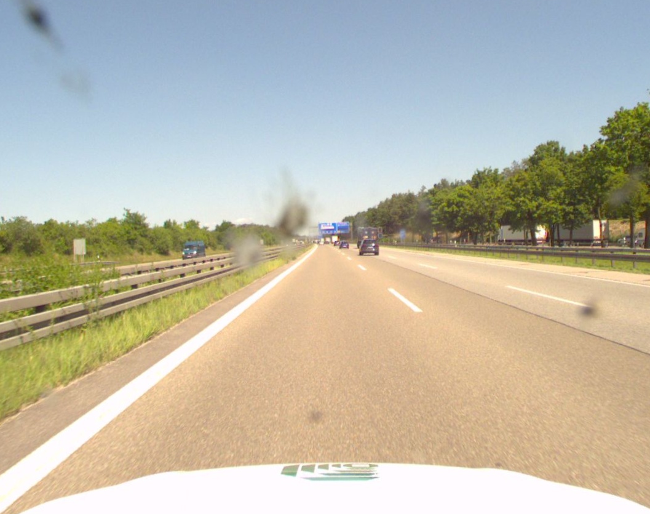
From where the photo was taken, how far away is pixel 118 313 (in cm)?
1031

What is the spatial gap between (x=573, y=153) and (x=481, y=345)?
6501 cm

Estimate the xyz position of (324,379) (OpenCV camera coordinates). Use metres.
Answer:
(-0.01, 1.31, 6.53)

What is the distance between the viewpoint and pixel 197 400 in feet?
18.7

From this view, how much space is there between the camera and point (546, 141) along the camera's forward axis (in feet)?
229

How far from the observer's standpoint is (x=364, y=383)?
6.31 meters

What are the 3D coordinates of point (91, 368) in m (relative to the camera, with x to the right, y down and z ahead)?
(-2.82, 1.32, 7.26)

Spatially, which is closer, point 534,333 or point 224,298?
point 534,333

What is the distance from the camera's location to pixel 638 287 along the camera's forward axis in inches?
664

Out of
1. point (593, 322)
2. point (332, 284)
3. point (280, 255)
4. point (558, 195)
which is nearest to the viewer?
point (593, 322)

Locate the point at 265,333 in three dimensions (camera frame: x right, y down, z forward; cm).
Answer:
(-98, 123, 990)

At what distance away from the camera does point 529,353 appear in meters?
7.76

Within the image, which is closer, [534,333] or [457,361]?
[457,361]

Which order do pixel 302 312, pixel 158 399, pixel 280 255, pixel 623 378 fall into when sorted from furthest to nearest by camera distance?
pixel 280 255
pixel 302 312
pixel 623 378
pixel 158 399

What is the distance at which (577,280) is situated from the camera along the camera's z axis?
19826 mm

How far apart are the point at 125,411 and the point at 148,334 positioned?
4.23 m

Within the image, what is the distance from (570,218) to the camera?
222 ft

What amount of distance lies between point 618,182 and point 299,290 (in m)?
32.2

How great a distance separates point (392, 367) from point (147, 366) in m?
2.94

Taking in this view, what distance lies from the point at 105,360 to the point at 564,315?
8.14 metres

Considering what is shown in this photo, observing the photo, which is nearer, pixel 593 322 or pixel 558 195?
pixel 593 322

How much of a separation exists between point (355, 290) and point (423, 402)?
12030 millimetres

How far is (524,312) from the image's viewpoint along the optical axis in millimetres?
11882
